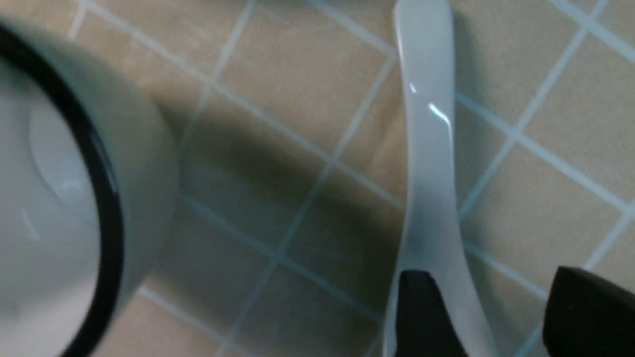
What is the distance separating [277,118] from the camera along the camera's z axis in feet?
0.522

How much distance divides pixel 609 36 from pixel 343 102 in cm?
8.9

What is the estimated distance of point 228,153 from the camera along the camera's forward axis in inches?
6.40

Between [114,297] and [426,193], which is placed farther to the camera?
[426,193]

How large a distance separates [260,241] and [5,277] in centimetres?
9.8

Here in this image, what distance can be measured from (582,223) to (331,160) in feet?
0.301

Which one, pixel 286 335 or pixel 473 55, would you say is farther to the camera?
pixel 286 335

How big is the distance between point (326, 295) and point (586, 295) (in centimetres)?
9.2

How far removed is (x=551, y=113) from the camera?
154 millimetres

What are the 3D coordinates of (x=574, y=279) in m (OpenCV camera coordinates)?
(0.061, 0.023, 0.111)

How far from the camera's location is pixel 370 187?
162 mm

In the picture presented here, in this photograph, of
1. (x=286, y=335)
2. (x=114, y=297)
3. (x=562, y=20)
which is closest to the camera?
(x=114, y=297)

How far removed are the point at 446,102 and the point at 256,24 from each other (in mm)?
70

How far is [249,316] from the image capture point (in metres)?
0.176

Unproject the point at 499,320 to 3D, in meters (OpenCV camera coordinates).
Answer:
(0.065, 0.050, 0.170)

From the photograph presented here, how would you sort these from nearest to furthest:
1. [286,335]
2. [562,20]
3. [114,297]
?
1. [114,297]
2. [562,20]
3. [286,335]

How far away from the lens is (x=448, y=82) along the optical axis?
15.2 centimetres

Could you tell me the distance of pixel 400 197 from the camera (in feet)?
0.532

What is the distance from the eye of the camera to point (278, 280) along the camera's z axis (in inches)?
6.76

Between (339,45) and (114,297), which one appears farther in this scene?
(339,45)

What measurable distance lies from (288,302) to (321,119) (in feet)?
0.233

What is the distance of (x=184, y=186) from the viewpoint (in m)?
0.166

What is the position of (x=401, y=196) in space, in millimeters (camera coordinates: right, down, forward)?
(27, 3, 162)
